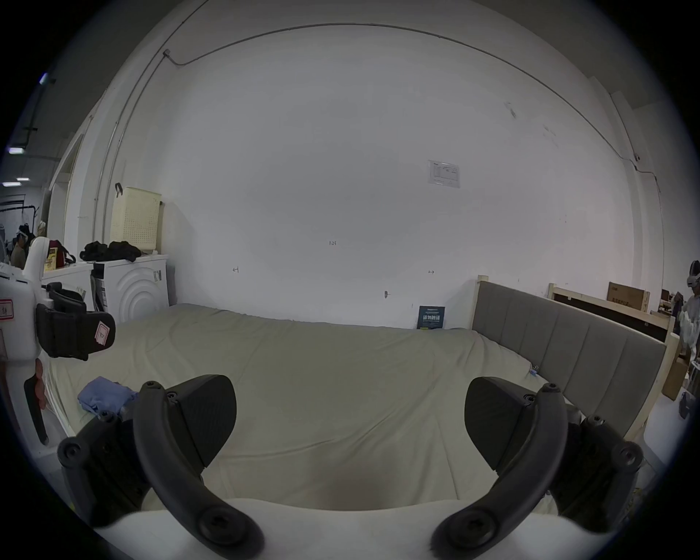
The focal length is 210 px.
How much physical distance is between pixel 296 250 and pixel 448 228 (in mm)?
943

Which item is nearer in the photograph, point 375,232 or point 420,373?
point 420,373

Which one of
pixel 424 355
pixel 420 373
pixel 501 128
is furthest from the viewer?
pixel 501 128

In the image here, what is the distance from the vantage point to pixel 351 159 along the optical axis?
1127 millimetres

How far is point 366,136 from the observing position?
1100mm

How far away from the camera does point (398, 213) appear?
3.828 feet

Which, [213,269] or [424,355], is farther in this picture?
[213,269]

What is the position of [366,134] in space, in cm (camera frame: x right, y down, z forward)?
(10.1, -92.3, 109.8)

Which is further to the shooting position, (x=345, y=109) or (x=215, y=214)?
(x=215, y=214)

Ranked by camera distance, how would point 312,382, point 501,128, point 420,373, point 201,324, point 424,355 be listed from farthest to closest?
1. point 501,128
2. point 201,324
3. point 424,355
4. point 420,373
5. point 312,382

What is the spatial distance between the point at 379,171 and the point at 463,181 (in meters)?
0.57

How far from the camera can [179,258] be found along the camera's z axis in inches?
48.64

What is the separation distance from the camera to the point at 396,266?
1.21 m

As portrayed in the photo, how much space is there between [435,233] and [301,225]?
813mm

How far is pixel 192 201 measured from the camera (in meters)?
1.18

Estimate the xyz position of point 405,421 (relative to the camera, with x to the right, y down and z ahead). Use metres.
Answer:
(0.143, 0.367, 0.447)

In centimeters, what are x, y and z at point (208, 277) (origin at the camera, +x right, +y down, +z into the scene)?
(-99.8, -1.7, 124.4)

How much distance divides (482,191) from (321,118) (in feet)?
3.86

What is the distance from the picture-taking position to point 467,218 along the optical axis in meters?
1.15

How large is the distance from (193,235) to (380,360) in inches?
58.68

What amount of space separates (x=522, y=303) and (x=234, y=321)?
1.44m

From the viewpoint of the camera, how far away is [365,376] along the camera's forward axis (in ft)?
2.16

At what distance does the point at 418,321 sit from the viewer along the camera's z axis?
124.4 centimetres
